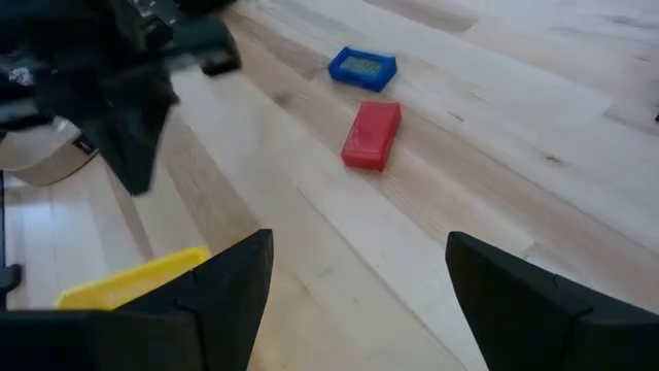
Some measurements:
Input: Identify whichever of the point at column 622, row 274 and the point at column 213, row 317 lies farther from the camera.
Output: the point at column 622, row 274
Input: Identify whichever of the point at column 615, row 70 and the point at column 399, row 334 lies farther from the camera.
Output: the point at column 615, row 70
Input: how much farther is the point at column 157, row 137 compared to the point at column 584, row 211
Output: about 3.5 centimetres
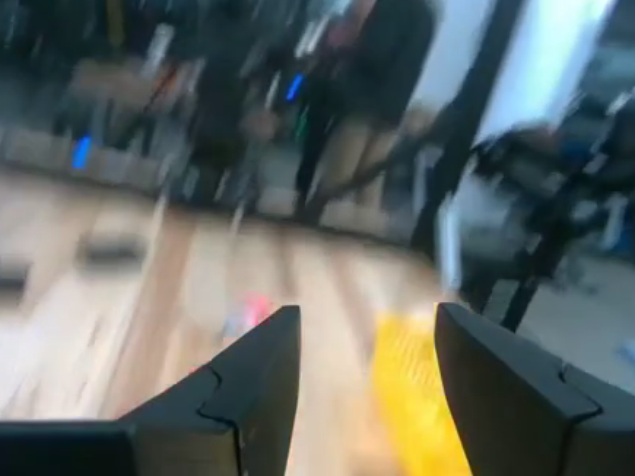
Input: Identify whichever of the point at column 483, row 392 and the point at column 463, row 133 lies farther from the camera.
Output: the point at column 463, row 133
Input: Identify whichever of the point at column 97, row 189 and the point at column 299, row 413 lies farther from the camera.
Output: the point at column 97, row 189
